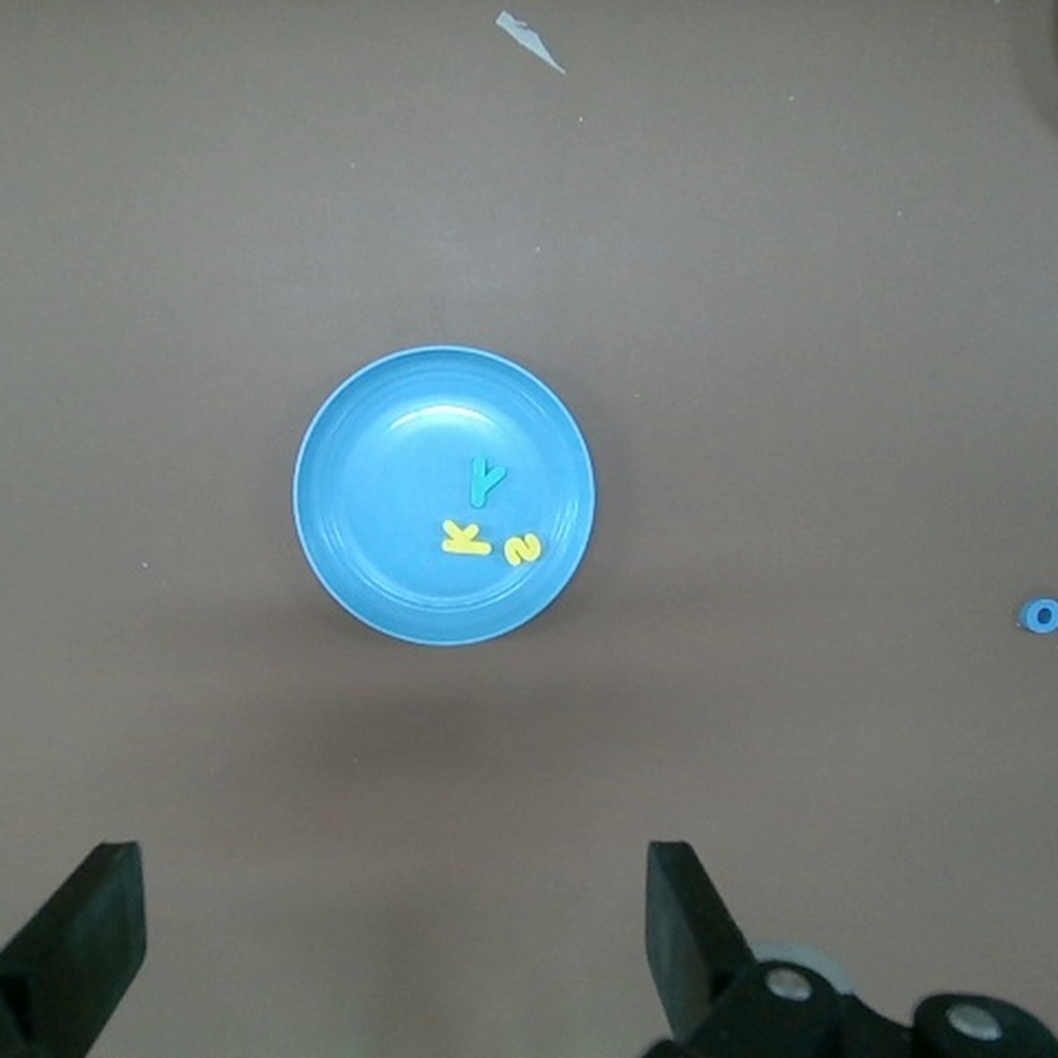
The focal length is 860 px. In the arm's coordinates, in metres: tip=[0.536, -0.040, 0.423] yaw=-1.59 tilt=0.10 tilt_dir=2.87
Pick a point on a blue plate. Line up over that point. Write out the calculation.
Blue plate: pixel (441, 479)
Spot straight below the gripper: (452, 517)
Offset right in the image ≈ -0.005 m
Offset up in the image ≈ 0.026 m
Image right, in the arm's axes = (cos(yaw), sin(yaw)) = (cos(-1.59), sin(-1.59)) = (-0.019, -1.000)
Image up, in the arm's axes = (-sin(yaw), cos(yaw)) = (1.000, -0.019)
Move = offset right × image right + offset up × image up = -0.005 × (-0.019, -1.000) + 0.026 × (1.000, -0.019) = (0.026, 0.005) m
Target = tip + move = (0.536, -0.040) + (0.026, 0.005) = (0.562, -0.035) m
Length of the move = √(0.026² + 0.005²) = 0.026 m
Lined up before the move (within 0.02 m)? 0.026 ≥ 0.02, so no
